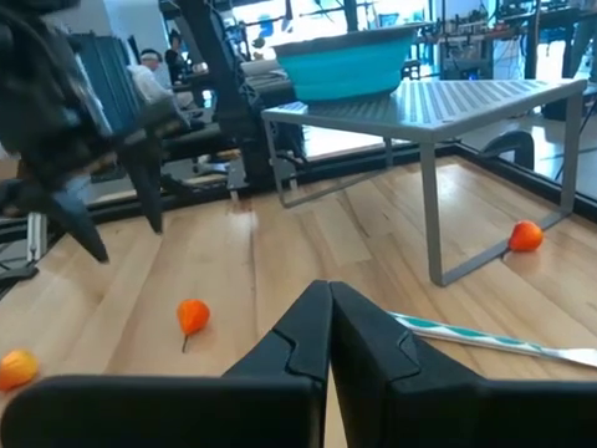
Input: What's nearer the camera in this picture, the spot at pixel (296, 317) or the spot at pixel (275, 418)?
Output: the spot at pixel (275, 418)
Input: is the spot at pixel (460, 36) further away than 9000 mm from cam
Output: no
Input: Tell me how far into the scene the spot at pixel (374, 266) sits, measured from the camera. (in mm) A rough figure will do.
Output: 444 mm
